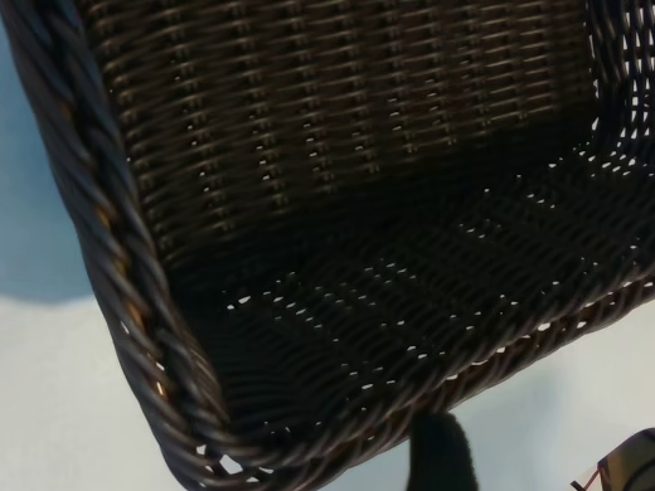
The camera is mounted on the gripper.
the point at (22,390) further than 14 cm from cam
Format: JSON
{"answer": true}

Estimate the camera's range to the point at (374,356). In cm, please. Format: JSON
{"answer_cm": 20.9}

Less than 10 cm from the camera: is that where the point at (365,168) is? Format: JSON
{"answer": false}

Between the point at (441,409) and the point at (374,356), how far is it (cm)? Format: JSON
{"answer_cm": 2.6}

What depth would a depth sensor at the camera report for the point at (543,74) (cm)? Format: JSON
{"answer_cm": 30.5}

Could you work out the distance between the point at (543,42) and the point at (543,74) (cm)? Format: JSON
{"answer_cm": 1.5}

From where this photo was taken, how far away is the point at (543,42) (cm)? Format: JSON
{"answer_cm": 30.1}

